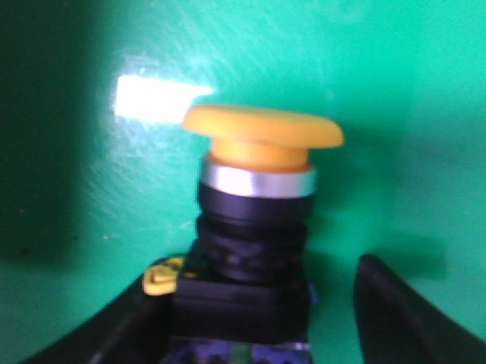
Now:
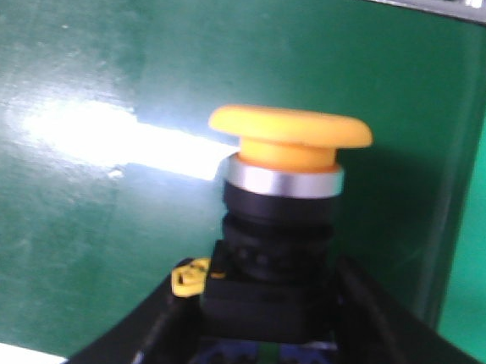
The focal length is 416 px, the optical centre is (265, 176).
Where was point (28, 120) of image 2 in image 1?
out of view
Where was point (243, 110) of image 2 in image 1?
moved
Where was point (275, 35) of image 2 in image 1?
out of view
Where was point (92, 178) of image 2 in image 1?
out of view
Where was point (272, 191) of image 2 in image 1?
moved
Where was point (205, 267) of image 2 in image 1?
on the gripper
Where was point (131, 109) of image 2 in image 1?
out of view
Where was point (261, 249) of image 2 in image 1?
moved
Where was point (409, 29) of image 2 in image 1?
out of view
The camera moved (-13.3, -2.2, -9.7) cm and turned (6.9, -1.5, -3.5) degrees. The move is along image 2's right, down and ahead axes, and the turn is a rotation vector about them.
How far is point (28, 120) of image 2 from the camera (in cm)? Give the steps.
Same point in image 1: out of view, so can't triangulate
Depth by eye ≈ 15.3 cm
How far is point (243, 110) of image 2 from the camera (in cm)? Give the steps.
Same point in image 1: it moved, so can't triangulate
Depth by eye ≈ 9.2 cm
